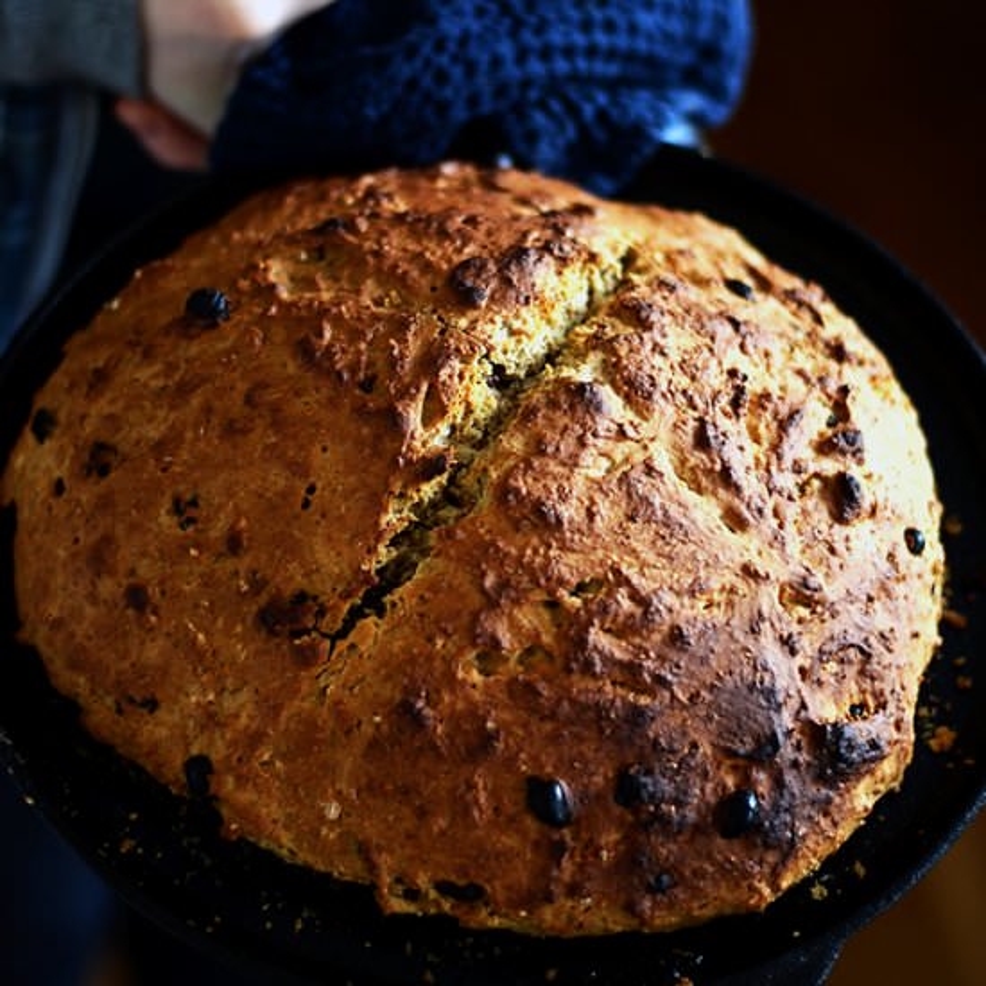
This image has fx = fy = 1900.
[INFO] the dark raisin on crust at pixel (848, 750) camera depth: 442 mm.
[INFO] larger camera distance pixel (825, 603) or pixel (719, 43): Pixel (719, 43).
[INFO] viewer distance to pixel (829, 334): 484 mm.
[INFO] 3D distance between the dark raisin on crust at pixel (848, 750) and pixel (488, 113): 197 mm.
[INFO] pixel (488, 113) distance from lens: 515 mm.
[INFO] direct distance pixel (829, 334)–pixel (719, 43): 113 mm.
